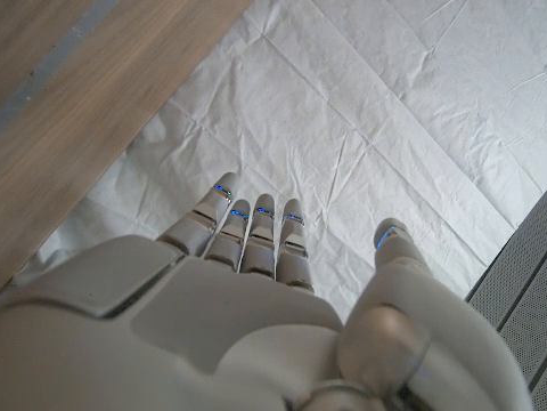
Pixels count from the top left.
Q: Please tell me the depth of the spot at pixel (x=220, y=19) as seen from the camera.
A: about 16.4 inches
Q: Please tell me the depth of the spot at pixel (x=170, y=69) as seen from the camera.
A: about 15.4 inches
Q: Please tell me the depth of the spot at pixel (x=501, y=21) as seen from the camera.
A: about 21.3 inches
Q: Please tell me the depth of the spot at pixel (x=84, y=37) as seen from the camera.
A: about 8.8 inches
